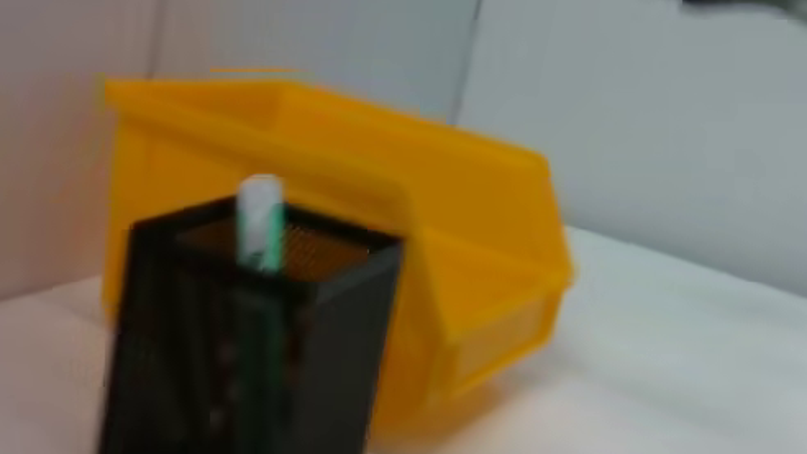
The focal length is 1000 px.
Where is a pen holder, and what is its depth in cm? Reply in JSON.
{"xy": [246, 371], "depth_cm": 32.4}
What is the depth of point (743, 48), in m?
0.85
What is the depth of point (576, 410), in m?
0.52
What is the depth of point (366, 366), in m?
0.36
